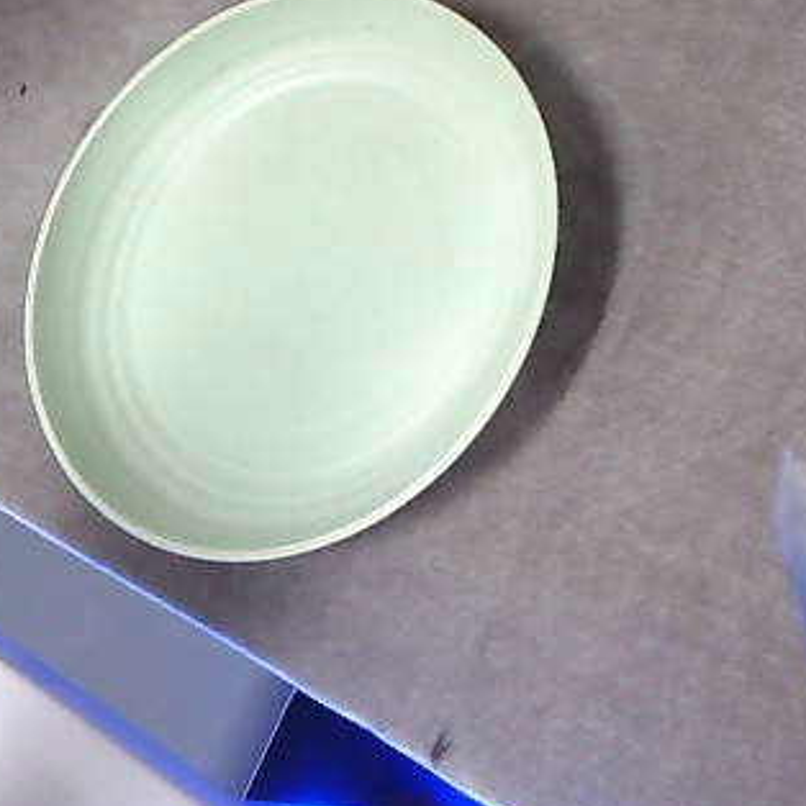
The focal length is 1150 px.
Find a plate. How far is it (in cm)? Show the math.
Pixel: (296, 263)
Edges: (100, 510), (482, 33)
Size in the image = √((482 - 100)² + (510 - 33)²) = 611 px
Real size ≈ 19.7 cm
Depth = focal length · real size / size in the image = 1150 · 19.7 / 611 = 37.1 cm
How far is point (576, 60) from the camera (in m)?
0.383
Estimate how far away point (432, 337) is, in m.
0.367
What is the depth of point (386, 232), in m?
0.387
